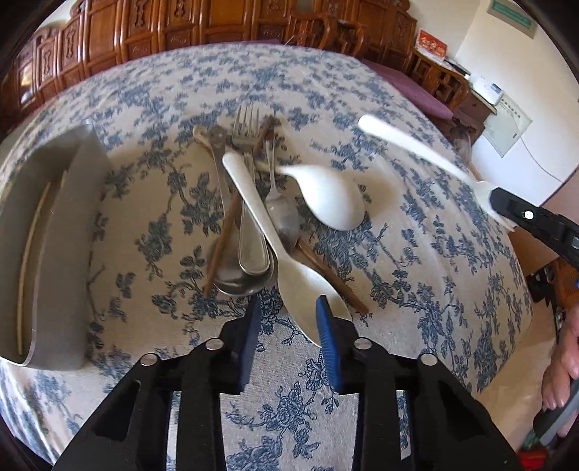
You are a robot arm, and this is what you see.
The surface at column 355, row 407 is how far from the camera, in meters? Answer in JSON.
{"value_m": 0.111}
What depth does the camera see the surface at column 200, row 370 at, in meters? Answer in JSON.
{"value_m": 0.061}
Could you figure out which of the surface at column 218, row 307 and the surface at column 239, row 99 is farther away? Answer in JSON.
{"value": "surface at column 239, row 99"}
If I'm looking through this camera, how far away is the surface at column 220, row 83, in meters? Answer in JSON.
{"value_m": 0.259}
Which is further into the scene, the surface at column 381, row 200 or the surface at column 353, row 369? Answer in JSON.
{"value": "surface at column 381, row 200"}
